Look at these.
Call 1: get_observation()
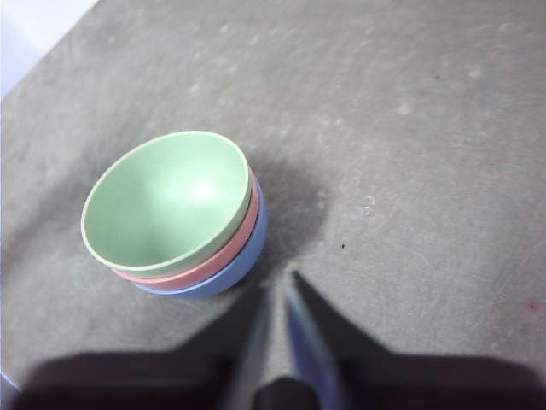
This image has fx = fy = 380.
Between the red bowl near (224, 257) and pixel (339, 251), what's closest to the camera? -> red bowl near (224, 257)
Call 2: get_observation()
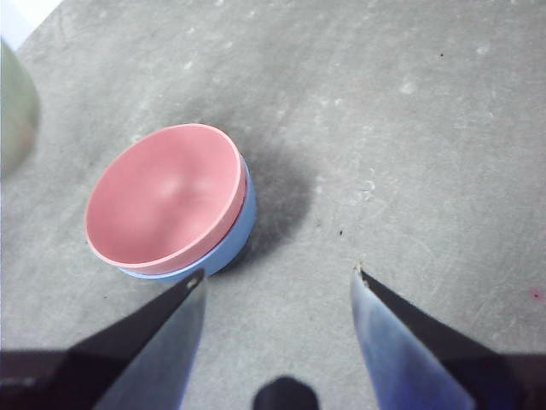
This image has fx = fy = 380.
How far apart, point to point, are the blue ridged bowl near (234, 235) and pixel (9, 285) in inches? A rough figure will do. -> 13
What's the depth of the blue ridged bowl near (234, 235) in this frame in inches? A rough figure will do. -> 12
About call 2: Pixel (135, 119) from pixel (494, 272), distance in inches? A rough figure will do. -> 18
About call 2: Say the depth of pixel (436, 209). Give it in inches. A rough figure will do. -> 14
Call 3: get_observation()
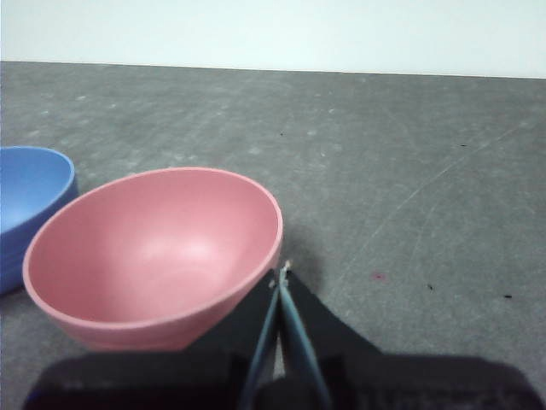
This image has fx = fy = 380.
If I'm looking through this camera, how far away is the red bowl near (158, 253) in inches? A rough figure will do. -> 11
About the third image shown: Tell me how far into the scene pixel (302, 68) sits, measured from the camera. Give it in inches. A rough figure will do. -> 30
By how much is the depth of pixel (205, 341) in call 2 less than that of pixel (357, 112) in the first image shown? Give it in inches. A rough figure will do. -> 4
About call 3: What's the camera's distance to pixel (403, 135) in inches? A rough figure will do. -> 20
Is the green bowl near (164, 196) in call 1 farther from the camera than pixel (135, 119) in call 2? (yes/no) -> no
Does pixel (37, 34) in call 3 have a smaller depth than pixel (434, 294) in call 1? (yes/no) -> no
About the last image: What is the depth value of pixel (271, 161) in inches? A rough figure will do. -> 18
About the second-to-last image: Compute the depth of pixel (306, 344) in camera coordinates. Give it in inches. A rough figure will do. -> 13
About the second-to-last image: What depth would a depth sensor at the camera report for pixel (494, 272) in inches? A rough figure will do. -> 12
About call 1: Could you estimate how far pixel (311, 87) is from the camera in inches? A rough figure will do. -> 20
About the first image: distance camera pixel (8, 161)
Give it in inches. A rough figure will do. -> 25
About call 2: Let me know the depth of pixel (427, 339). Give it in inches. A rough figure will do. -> 3
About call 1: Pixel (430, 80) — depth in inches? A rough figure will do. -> 18
